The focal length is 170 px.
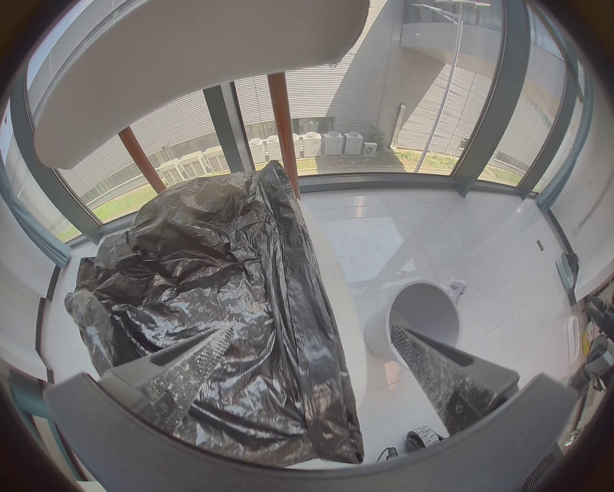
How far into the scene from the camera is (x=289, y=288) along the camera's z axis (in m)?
0.167

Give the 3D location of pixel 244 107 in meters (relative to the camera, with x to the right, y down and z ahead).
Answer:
(-0.270, -0.609, 0.569)

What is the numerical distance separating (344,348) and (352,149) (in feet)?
3.081

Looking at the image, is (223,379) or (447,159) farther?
(447,159)

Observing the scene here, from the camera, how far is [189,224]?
6.08 inches

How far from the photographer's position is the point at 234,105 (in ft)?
1.716

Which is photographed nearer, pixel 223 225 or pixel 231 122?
pixel 223 225

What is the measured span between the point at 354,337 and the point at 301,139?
33.82 inches

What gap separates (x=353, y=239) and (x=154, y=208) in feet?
2.323

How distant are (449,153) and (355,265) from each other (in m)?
1.062

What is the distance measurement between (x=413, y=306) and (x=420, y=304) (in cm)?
2.4

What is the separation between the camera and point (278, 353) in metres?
0.134

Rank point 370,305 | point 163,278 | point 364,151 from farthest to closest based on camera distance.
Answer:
point 364,151, point 370,305, point 163,278

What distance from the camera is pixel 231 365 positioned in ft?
0.388

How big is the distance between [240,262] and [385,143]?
99.1 cm

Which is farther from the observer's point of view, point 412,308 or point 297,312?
point 412,308

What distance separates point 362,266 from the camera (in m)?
0.668

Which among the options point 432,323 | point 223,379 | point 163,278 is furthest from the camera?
point 432,323

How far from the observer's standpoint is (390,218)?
0.806 m

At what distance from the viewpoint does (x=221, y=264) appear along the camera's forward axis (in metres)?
0.178

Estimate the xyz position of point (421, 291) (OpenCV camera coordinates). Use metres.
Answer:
(0.315, 0.123, 0.396)

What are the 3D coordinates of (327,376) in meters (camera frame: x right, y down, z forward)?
(0.017, 0.108, 0.117)

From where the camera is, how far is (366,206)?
0.849 meters
